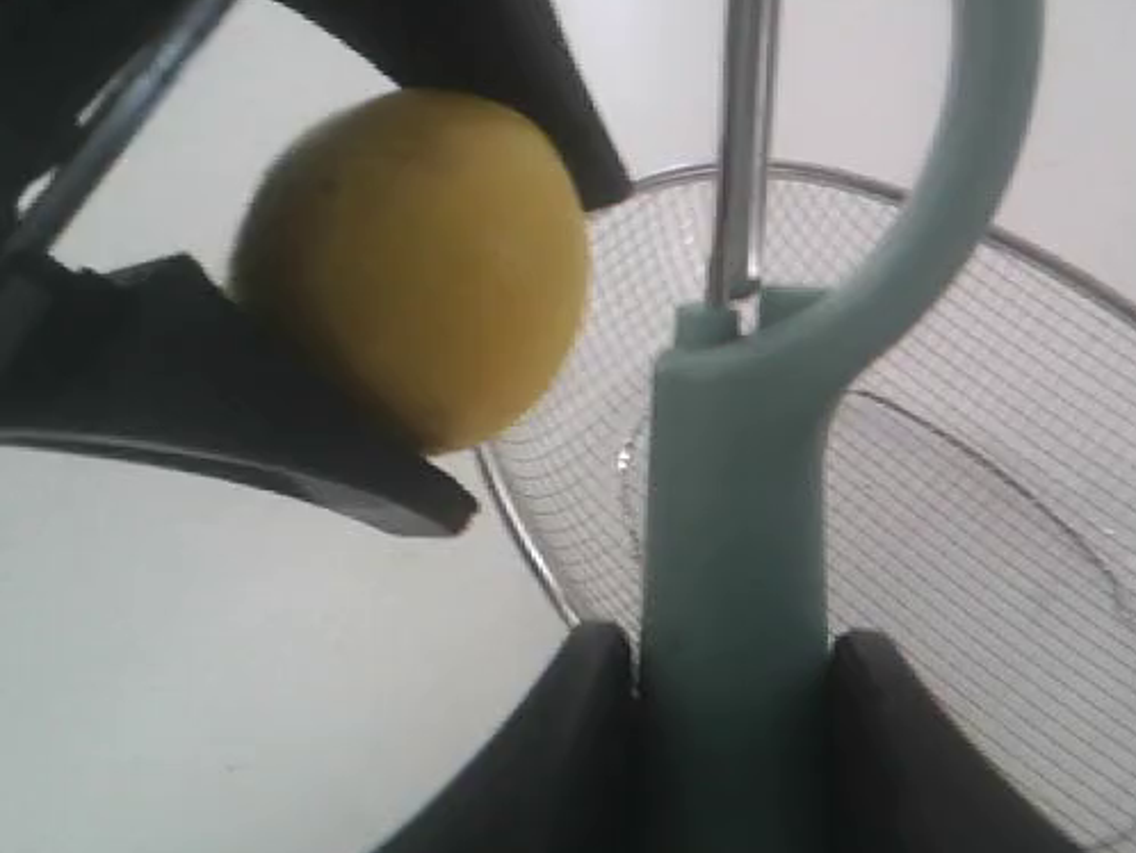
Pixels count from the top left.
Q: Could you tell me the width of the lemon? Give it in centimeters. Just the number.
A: 5.2
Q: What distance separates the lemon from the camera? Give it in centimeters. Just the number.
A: 16.5
